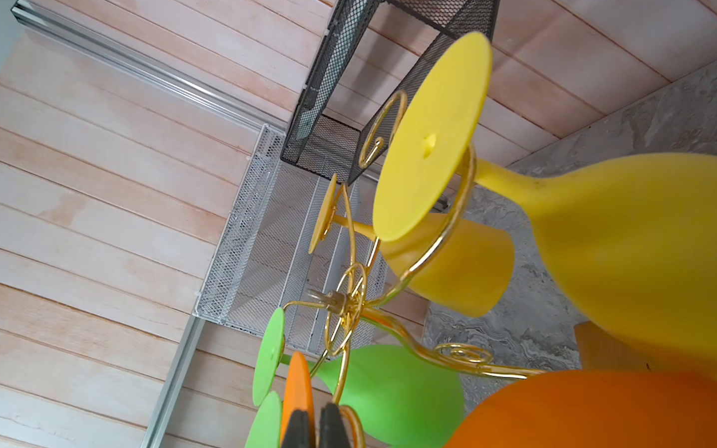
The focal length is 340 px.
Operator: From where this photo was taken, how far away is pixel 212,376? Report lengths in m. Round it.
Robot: About 0.58 m.
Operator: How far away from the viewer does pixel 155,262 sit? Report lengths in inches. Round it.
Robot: About 23 in.
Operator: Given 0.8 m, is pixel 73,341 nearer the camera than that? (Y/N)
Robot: Y
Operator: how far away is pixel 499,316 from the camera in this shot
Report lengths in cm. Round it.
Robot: It's roughly 55 cm from the lens.
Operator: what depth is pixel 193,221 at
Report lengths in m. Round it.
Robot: It's about 0.63 m away.
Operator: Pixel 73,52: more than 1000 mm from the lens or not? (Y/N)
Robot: N
